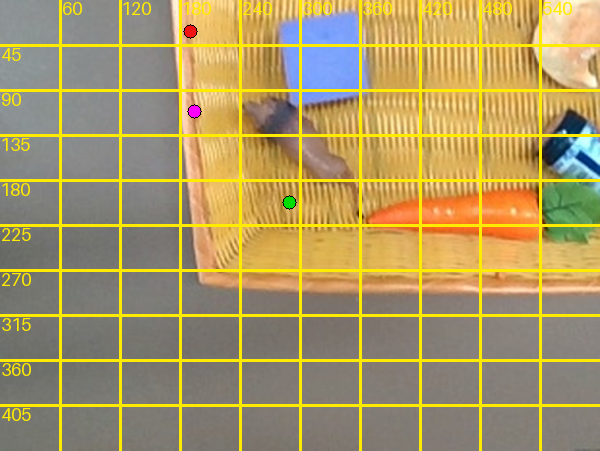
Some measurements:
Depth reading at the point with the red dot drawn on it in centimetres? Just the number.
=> 57.5
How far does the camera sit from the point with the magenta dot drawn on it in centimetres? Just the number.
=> 58.2
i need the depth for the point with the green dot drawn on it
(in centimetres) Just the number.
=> 64.2
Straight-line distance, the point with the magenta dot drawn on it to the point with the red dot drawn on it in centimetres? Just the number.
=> 6.0
